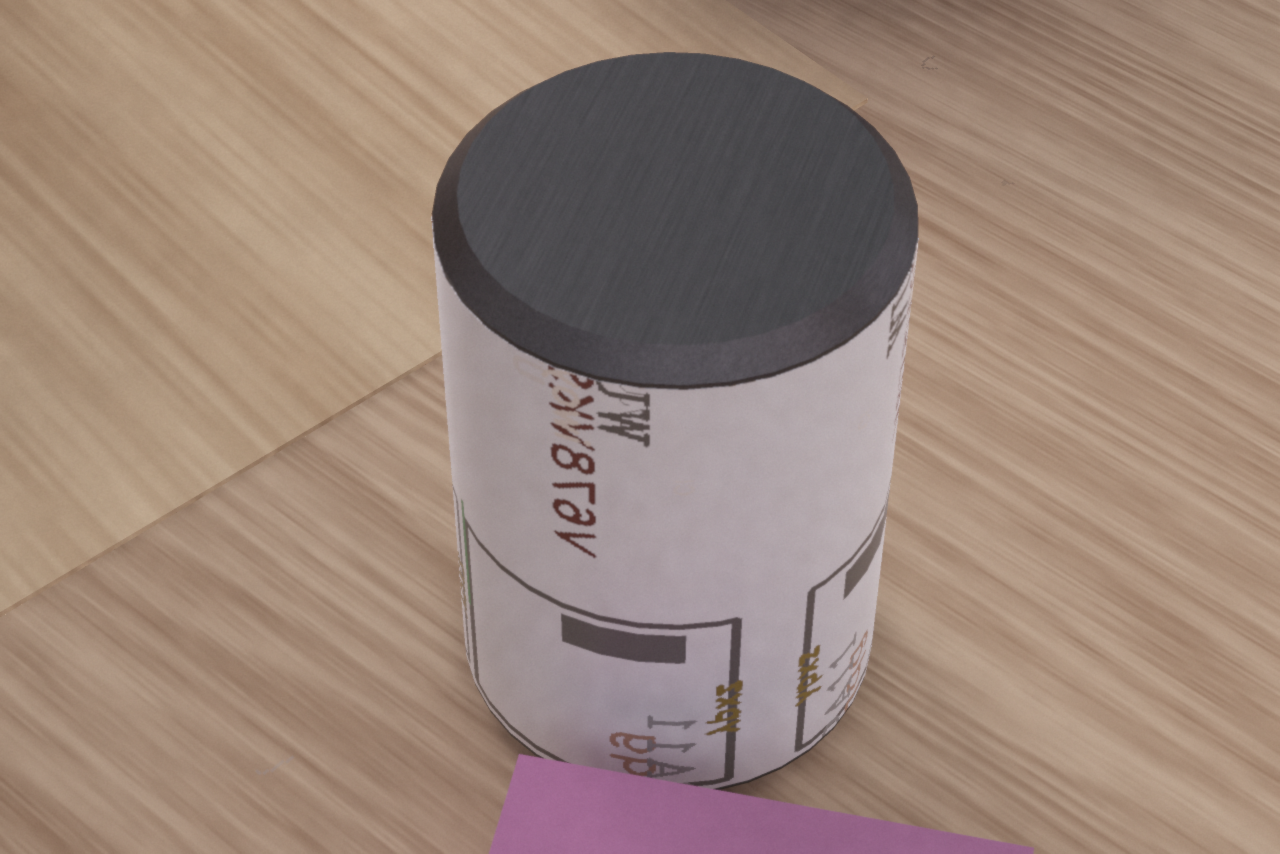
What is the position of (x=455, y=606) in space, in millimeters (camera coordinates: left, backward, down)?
(34, -460, 33)

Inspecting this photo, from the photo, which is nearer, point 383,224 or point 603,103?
point 603,103

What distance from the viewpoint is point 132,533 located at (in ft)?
1.542

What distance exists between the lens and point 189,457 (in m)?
0.483

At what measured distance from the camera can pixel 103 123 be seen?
1.808ft

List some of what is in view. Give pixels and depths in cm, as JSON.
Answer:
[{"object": "can", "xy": [672, 409], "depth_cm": 35.6}]

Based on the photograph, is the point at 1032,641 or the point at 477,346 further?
the point at 1032,641

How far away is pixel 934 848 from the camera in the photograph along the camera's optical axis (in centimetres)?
39.2

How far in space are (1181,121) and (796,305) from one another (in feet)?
0.743

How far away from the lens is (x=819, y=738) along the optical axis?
43.3cm

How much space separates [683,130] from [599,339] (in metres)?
0.047

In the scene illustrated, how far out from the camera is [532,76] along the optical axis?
56.3cm

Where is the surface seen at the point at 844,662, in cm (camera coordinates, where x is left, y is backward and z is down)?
(-3.5, -42.4, 4.0)

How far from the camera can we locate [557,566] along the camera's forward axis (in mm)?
389

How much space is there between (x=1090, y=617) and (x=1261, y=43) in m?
0.180

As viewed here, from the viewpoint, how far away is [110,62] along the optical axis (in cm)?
56.6

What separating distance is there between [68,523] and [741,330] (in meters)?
0.174

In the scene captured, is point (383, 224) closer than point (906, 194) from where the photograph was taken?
No
